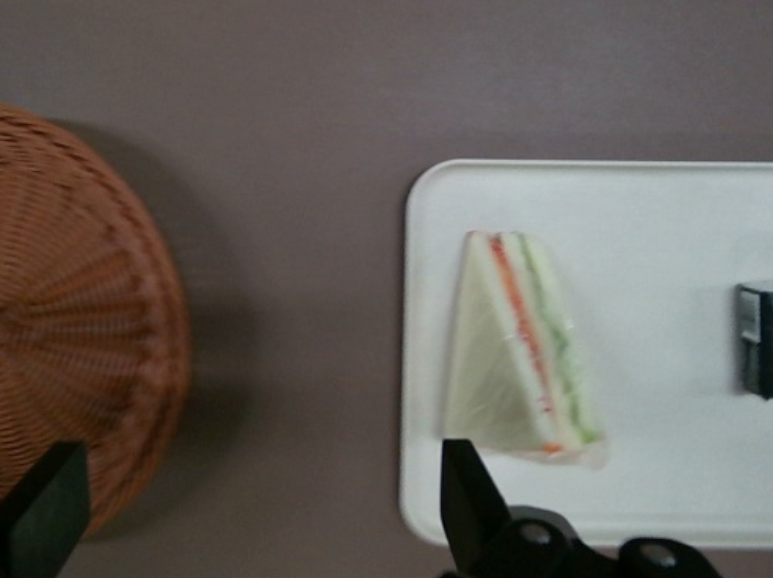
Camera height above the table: 40.9 centimetres
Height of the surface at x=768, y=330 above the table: 3.4 centimetres
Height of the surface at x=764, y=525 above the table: 0.0 centimetres
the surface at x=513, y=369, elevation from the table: 6.6 centimetres
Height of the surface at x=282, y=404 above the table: 0.0 centimetres
